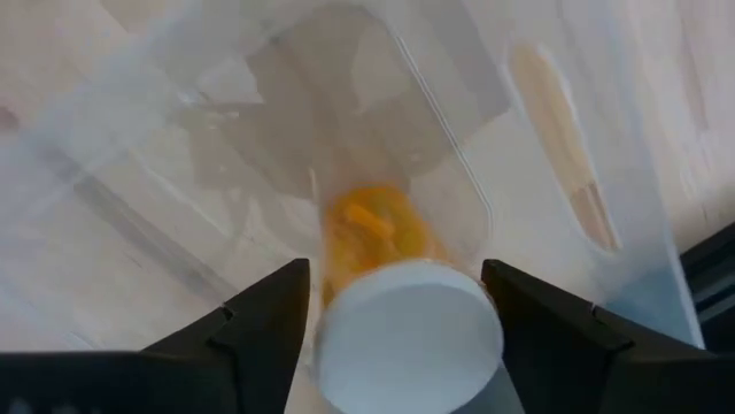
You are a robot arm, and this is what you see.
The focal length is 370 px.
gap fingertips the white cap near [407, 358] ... 3.0 cm.
